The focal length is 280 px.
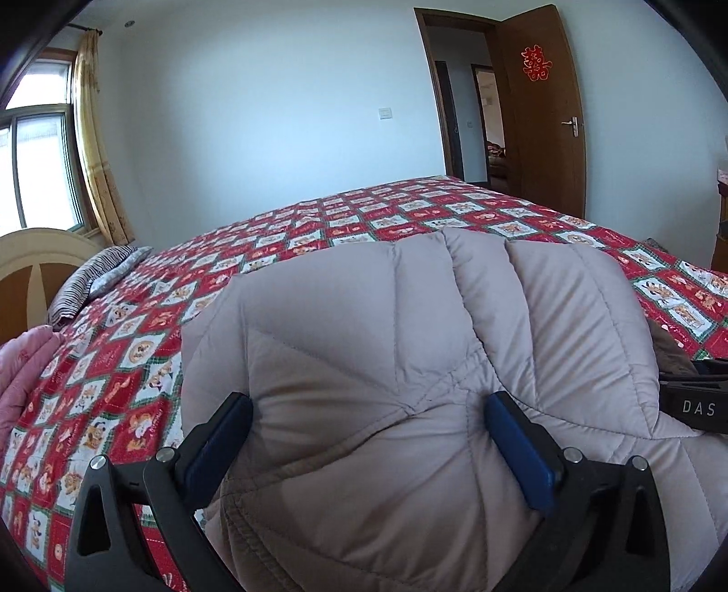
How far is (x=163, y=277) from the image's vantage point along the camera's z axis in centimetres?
64.4

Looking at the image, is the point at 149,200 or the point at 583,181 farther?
the point at 149,200

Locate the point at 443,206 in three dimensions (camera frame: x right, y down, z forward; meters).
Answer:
(0.189, -0.266, 0.638)

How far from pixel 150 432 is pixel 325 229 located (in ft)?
1.81

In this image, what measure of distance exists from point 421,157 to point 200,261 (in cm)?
189.9

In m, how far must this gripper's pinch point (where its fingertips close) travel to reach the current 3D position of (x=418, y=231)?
0.43

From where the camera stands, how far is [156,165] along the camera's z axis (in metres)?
1.50

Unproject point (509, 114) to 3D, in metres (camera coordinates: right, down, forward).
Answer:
(1.297, -1.825, 1.830)

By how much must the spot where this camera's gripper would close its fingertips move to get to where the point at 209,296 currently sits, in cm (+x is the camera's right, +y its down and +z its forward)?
(-28.5, -6.6, 32.0)

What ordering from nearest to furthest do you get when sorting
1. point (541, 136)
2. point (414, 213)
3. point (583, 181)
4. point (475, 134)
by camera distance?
point (414, 213) → point (583, 181) → point (541, 136) → point (475, 134)

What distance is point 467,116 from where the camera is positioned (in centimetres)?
310.9

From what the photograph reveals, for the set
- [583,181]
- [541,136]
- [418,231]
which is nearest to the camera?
[418,231]

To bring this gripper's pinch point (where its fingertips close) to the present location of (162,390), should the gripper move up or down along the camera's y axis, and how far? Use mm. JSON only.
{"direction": "down", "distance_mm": 53}

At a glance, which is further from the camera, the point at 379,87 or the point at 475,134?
the point at 475,134

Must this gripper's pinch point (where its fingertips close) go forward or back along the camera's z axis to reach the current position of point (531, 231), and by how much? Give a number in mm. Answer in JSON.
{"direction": "forward", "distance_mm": 299}

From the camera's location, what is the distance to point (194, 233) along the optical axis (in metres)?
1.87

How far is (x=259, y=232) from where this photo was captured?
2.669 feet

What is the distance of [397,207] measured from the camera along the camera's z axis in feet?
2.26

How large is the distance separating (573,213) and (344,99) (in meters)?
1.94

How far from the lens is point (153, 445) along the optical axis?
7.25 inches

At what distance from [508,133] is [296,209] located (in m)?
2.27

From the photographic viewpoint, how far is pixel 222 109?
1444 millimetres

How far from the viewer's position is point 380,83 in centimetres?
157.2

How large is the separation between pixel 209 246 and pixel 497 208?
0.87m

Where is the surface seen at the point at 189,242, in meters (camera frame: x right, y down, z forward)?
(-0.813, -0.328, 1.068)

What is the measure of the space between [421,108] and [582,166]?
129.9cm

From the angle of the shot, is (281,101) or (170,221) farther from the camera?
(170,221)
